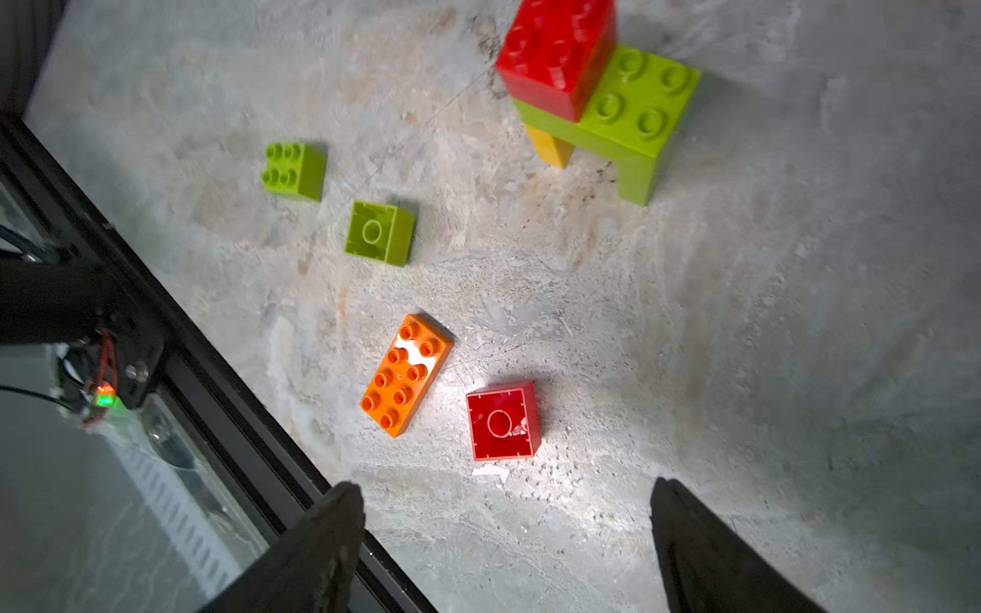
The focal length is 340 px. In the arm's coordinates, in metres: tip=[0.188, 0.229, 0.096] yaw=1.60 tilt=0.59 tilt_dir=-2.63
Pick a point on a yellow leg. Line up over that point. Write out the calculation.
Yellow leg: pixel (553, 149)
Spot straight below the gripper: (553, 413)
Offset right in the image ≈ 0.004 m
Offset up in the image ≈ 0.125 m
Image right, in the arm's axes = (cos(yaw), sin(yaw)) = (cos(1.60), sin(1.60)) = (-0.029, 1.000)
Image up, in the arm's axes = (-sin(yaw), cos(yaw)) = (-1.000, -0.029)
Move = offset right × image right + offset up × image up = 0.004 × (-0.029, 1.000) + 0.125 × (-1.000, -0.029) = (-0.125, 0.000) m
New position = tip + move = (0.188, 0.229) + (-0.125, 0.000) = (0.063, 0.229) m
Distance to move = √((-0.125)² + 0.000²) = 0.125 m
Lined up before moving (within 0.02 m)? 0.125 ≥ 0.02, so no
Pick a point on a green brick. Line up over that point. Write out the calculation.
Green brick: pixel (379, 235)
Spot straight below the gripper: (553, 413)
Offset right in the image ≈ -0.099 m
Offset up in the image ≈ 0.093 m
Image right, in the arm's axes = (cos(yaw), sin(yaw)) = (cos(1.60), sin(1.60)) = (-0.029, 1.000)
Image up, in the arm's axes = (-sin(yaw), cos(yaw)) = (-1.000, -0.029)
Move = offset right × image right + offset up × image up = -0.099 × (-0.029, 1.000) + 0.093 × (-1.000, -0.029) = (-0.090, -0.102) m
New position = tip + move = (0.188, 0.229) + (-0.090, -0.102) = (0.098, 0.127) m
Distance to move = √((-0.090)² + (-0.102)²) = 0.136 m
Lined up before moving (within 0.02 m)? 0.136 ≥ 0.02, so no
